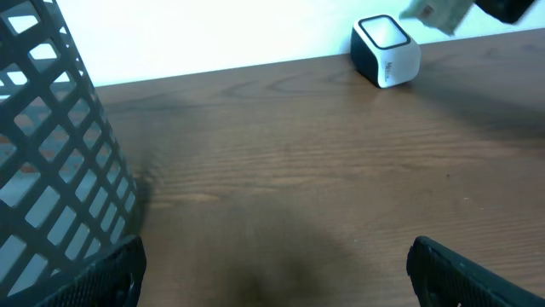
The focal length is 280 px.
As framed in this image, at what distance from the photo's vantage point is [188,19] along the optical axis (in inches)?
20.22

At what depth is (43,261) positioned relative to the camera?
0.18m

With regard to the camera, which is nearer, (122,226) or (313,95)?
(122,226)

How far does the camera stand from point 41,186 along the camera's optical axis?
0.17m

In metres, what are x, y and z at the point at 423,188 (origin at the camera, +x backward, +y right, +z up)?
(-0.335, 0.180, -0.043)

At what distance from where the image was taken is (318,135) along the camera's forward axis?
41.8cm

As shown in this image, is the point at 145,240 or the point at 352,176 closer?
the point at 145,240

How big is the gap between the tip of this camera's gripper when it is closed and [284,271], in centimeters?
20.0

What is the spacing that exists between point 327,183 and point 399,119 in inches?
6.86

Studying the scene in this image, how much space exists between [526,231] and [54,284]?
15.26 inches

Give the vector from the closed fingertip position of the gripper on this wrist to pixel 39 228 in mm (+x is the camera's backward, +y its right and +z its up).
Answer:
(-77, -147, -13)

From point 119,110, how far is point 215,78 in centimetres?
19.0

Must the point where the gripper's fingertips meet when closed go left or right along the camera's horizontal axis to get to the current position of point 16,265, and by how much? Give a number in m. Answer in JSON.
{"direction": "left", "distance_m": 0.148}

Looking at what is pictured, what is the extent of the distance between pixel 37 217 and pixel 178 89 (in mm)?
407

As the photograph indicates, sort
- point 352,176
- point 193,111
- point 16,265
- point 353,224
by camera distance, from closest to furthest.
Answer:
point 16,265
point 353,224
point 352,176
point 193,111

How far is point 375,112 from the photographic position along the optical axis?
447 millimetres

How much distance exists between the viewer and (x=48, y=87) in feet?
0.59

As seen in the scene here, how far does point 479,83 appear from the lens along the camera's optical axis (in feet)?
1.58

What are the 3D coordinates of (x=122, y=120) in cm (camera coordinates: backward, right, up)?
(-48.5, -27.1, 5.8)

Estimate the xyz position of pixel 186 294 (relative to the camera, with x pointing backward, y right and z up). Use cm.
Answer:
(-26.7, -8.6, -13.7)

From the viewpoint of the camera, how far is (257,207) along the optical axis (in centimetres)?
33.4

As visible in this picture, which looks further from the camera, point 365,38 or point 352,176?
point 365,38

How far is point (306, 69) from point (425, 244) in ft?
1.70

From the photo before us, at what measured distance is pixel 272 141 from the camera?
16.34 inches

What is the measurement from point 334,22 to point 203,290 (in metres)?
0.52

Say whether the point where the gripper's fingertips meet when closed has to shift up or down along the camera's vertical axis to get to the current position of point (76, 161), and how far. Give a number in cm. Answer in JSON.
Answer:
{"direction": "up", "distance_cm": 2.8}

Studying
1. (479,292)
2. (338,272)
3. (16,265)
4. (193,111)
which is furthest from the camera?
(193,111)
